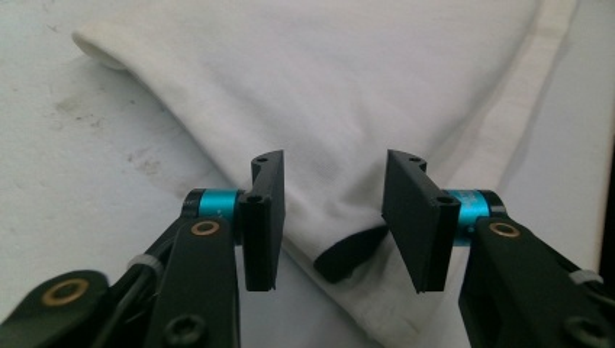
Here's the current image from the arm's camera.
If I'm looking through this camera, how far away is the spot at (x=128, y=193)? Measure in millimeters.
114 millimeters
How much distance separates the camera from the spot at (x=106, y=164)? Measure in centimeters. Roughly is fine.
12 centimeters
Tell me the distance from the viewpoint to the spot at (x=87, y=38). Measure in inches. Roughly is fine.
5 inches
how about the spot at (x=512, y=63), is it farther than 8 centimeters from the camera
yes
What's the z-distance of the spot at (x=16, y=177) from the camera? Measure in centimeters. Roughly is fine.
11 centimeters
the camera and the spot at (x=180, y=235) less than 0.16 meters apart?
yes
